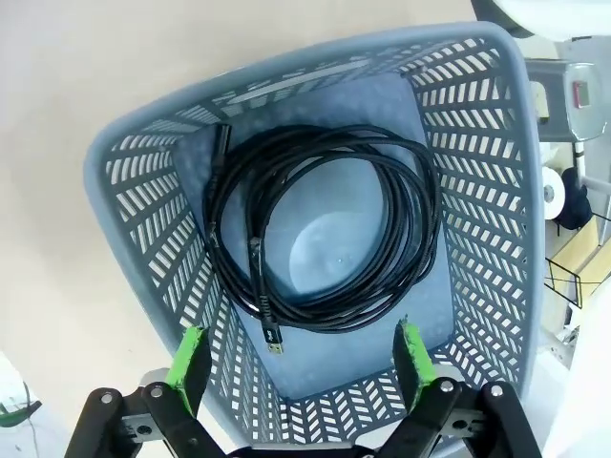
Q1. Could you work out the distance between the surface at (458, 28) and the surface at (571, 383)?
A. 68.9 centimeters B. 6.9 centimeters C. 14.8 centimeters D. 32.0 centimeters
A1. A

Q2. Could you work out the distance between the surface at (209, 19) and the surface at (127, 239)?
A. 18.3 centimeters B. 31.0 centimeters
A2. A

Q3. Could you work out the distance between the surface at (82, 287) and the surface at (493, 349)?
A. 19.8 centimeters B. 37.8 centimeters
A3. B

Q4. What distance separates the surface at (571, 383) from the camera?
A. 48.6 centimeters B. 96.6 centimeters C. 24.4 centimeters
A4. A

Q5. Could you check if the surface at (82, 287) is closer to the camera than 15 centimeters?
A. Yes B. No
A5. B

